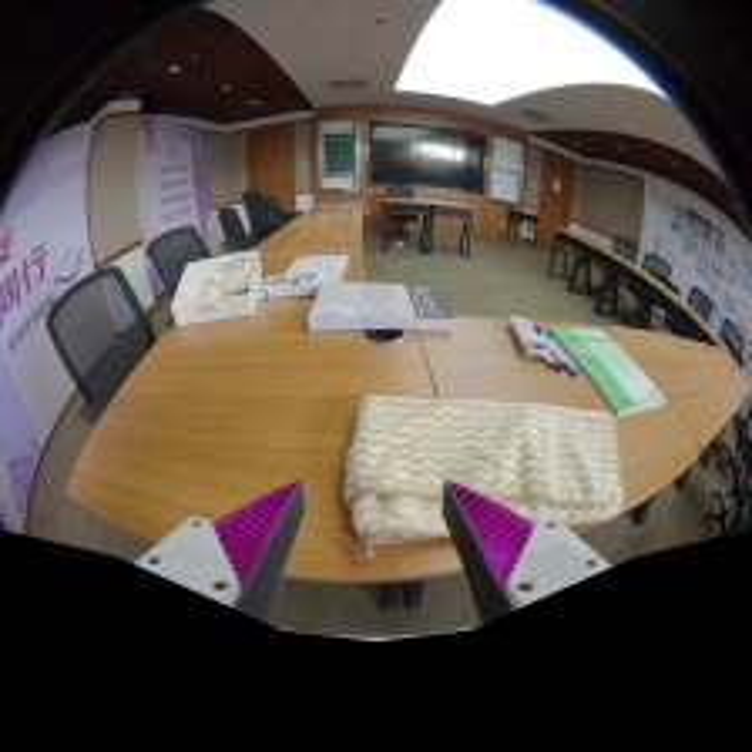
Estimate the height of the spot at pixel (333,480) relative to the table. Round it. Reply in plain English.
Its height is 0 inches.
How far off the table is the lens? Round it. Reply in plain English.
It's 11 inches up.
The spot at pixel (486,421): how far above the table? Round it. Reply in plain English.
It's 1 inch up.
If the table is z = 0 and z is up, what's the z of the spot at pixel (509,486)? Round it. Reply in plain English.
It's 1 inch up.
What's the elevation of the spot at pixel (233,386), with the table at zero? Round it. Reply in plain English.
Its height is 0 inches.
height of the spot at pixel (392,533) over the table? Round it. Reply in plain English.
Its height is 1 inch.
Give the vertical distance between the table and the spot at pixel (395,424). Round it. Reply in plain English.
It's 1 inch up.
